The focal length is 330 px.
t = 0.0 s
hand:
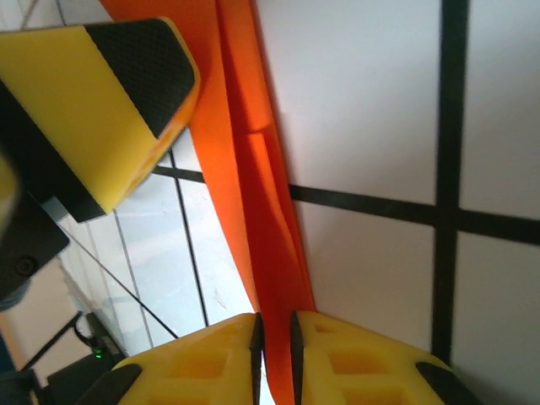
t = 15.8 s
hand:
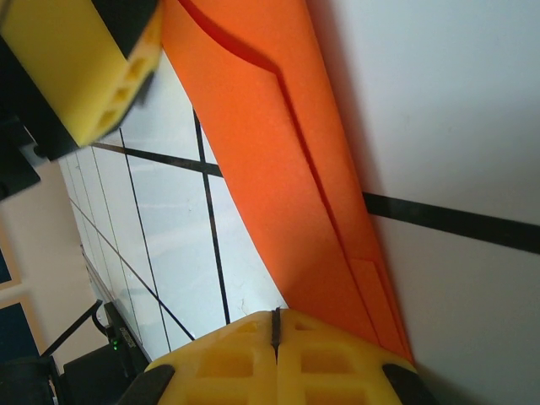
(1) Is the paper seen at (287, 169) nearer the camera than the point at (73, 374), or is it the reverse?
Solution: paper seen at (287, 169)
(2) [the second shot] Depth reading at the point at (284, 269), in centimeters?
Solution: 8.6
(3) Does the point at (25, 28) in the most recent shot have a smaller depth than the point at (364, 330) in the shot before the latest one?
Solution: No
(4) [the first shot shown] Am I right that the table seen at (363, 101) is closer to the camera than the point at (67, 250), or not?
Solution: Yes
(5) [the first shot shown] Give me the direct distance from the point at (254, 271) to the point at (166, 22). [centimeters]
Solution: 6.6
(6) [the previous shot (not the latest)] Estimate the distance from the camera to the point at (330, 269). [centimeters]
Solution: 8.1
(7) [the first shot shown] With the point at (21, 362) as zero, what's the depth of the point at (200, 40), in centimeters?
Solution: -50.5
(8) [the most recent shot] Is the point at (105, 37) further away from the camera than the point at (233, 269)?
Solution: No
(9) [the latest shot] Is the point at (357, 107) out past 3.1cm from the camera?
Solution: Yes
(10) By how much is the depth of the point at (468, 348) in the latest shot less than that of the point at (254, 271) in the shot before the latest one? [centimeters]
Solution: 4.0
